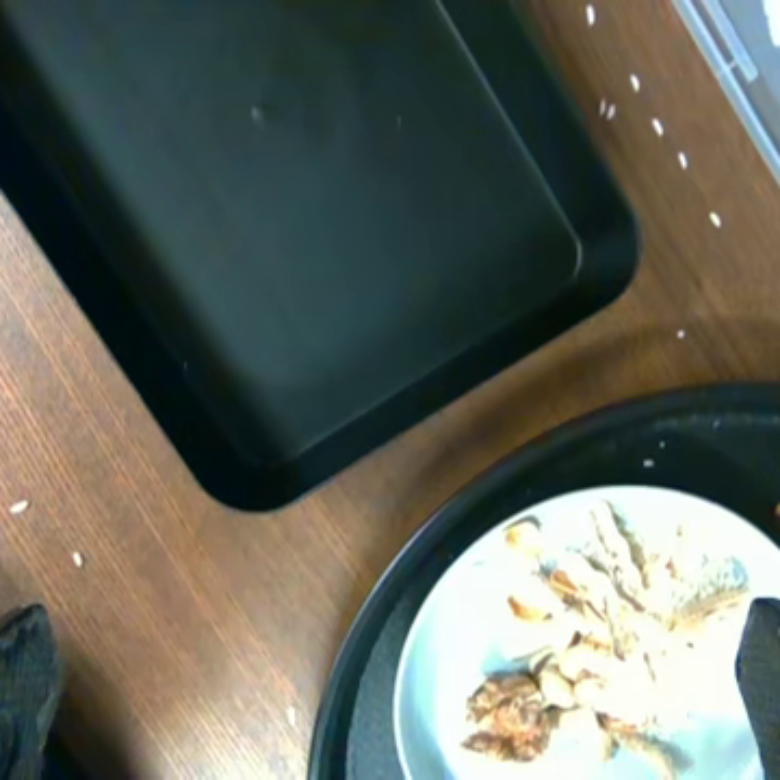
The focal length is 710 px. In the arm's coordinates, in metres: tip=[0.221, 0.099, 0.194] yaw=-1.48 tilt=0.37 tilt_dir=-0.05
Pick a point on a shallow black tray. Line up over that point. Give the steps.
Shallow black tray: pixel (271, 217)
Going straight down, the gripper lands at: (375, 436)
Error right in the picture ≈ -0.042 m
Error up in the picture ≈ 0.087 m
Picture right, in the arm's axes = (cos(yaw), sin(yaw)) = (cos(-1.48), sin(-1.48)) = (0.091, -0.996)
Picture up, in the arm's axes = (-sin(yaw), cos(yaw)) = (0.996, 0.091)
Move = error right · picture right + error up · picture up = -0.042 · (0.091, -0.996) + 0.087 · (0.996, 0.091) = (0.083, 0.050) m
New position = tip + move = (0.221, 0.099) + (0.083, 0.050) = (0.304, 0.149) m
Distance to move = √(0.083² + 0.050²) = 0.097 m
Lined up already (within 0.02 m)? 0.097 ≥ 0.02, so no
